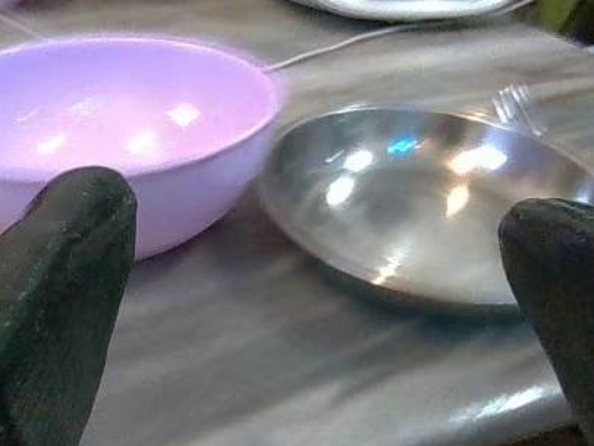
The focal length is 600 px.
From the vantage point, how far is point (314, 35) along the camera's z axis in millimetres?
509

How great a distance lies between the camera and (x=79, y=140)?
277mm

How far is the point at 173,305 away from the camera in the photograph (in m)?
0.227

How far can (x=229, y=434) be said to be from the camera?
0.187m

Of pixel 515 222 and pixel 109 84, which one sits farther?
pixel 109 84

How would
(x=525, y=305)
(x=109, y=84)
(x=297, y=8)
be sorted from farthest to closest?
(x=297, y=8) → (x=109, y=84) → (x=525, y=305)

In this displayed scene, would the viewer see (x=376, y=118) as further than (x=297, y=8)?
No

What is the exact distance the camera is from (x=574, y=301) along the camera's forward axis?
84 mm

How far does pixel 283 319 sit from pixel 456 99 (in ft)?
0.819

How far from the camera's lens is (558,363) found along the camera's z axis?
8.9 cm

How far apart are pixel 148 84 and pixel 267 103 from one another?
0.254ft

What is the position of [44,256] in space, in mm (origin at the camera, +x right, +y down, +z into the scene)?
(-29, 4, 69)

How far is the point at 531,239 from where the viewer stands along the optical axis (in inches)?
3.77

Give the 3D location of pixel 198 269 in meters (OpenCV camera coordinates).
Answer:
(-0.040, 0.018, 0.243)

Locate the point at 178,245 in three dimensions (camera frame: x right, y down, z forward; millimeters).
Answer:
(-50, 9, 253)

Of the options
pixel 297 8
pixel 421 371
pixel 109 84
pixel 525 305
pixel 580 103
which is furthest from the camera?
pixel 297 8

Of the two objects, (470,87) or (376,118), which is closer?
(376,118)

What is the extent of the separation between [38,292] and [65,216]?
16 mm

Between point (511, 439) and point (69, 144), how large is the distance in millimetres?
218

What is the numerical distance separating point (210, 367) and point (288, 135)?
0.117 m

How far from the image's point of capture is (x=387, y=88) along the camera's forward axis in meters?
0.419

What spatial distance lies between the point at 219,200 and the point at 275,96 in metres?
0.051

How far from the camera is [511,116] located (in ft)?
1.271
